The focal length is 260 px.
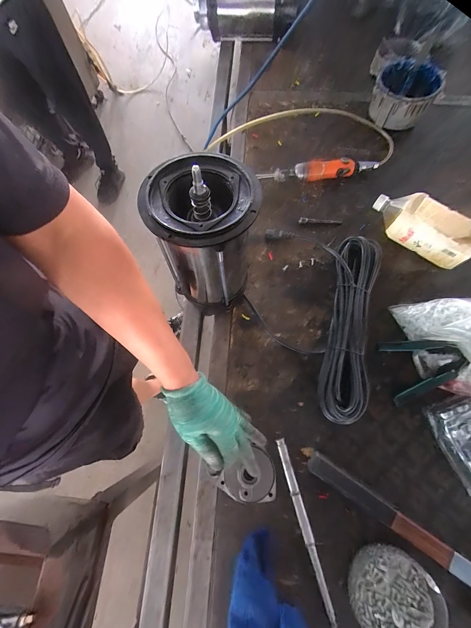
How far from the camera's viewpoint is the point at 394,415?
0.464 meters

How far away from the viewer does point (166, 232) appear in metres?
0.284

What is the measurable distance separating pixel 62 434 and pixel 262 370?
0.343m

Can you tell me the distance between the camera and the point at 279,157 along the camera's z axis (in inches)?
29.10

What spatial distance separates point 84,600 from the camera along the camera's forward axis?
528 millimetres

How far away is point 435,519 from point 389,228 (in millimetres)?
536

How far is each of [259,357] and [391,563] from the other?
37.3cm

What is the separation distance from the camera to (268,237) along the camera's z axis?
0.579m

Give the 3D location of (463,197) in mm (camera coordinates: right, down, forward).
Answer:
(575, -294, 645)

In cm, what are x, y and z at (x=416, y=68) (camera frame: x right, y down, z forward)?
(45.4, -61.5, 64.1)

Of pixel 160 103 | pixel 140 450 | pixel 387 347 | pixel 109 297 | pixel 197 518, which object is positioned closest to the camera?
pixel 109 297

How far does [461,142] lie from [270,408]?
30.28 inches

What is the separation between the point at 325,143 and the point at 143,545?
5.400ft

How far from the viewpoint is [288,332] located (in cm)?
51.2

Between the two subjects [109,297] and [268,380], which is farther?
[268,380]

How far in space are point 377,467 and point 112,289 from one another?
0.506 meters

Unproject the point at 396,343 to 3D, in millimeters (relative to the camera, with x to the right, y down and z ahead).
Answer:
(305, 56, 484)

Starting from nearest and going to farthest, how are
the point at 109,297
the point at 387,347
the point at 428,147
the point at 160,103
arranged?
the point at 109,297 → the point at 387,347 → the point at 428,147 → the point at 160,103

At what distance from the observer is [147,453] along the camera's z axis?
1.181 metres

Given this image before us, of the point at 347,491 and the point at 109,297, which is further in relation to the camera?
the point at 347,491

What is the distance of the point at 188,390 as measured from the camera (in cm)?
35.0

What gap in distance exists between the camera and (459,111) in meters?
0.633

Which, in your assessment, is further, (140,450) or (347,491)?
(140,450)
